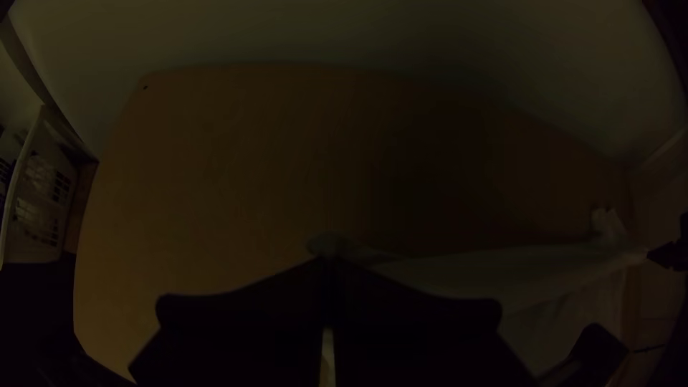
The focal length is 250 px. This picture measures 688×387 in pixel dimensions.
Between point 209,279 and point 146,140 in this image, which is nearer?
point 209,279

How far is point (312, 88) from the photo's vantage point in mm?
260

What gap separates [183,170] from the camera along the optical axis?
210 millimetres

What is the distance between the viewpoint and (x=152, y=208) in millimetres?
193

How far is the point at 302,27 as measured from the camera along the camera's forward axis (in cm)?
23.9

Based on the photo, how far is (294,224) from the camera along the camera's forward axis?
200 millimetres

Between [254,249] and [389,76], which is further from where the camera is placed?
[389,76]

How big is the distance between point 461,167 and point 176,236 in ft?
0.942

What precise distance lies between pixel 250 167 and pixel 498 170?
0.894 ft

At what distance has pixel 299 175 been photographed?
8.56 inches

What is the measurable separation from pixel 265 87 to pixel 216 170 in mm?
114

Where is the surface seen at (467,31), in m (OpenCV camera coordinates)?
(0.169, -0.202, 0.216)

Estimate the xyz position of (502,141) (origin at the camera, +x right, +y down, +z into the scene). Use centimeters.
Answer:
(22.8, -7.2, 26.1)

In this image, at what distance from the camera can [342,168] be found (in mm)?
223

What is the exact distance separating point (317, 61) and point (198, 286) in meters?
0.286

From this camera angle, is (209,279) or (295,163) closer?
(209,279)

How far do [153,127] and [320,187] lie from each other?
0.209m

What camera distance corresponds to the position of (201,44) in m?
0.244

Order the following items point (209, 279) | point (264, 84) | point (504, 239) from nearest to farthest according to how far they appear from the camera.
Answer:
point (209, 279) < point (504, 239) < point (264, 84)

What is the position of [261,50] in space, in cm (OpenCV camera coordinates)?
(-8.4, -18.4, 26.5)

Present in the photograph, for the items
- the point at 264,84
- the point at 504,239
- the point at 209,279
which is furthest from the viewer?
the point at 264,84

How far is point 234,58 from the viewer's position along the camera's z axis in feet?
0.893

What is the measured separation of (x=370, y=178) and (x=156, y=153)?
222 mm
